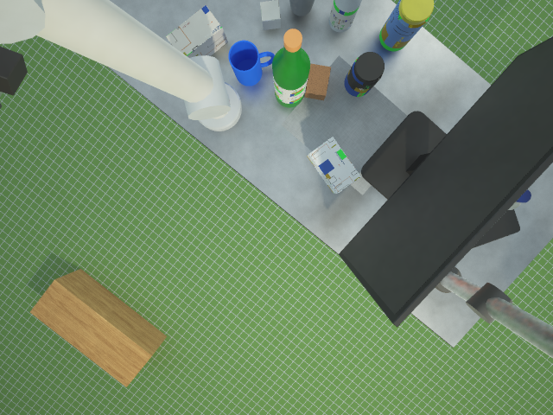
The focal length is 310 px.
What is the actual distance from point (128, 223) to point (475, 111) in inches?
65.59

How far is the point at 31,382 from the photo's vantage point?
1.816m

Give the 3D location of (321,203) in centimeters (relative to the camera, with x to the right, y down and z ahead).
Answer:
(12.0, -1.0, 82.7)

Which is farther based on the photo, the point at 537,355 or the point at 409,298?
the point at 537,355

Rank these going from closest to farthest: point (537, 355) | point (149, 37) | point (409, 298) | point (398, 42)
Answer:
point (409, 298) < point (149, 37) < point (398, 42) < point (537, 355)

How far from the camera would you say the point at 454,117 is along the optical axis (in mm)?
803

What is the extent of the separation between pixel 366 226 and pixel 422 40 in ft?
1.645

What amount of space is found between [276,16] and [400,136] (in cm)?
42.3

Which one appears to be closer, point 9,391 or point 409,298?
point 409,298

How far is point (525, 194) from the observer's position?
26.30 inches

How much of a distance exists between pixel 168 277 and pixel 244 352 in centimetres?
60.4

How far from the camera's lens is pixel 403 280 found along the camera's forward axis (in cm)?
41.7

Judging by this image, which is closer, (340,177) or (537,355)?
(340,177)

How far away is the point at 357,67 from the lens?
687 millimetres

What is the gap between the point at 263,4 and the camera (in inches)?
29.52

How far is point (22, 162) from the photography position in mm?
1722

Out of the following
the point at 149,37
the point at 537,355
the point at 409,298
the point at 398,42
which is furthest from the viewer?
the point at 537,355

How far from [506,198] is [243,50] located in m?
0.632

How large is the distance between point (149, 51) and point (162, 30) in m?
0.474

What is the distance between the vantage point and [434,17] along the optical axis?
1618mm

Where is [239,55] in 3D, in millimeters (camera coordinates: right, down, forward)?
(-90, -371, 766)

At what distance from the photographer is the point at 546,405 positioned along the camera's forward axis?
1757 mm

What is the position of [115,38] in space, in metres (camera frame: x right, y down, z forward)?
(-0.184, -0.193, 0.358)
